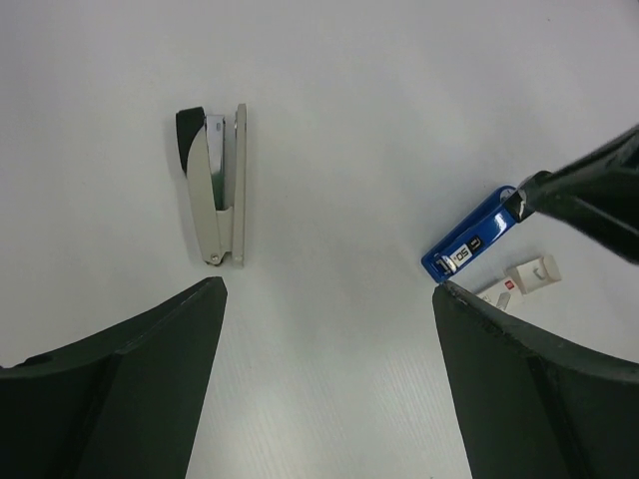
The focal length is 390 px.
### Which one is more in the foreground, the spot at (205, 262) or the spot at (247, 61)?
the spot at (205, 262)

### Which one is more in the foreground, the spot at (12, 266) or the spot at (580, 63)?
the spot at (12, 266)

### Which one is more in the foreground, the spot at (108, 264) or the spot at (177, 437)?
the spot at (177, 437)

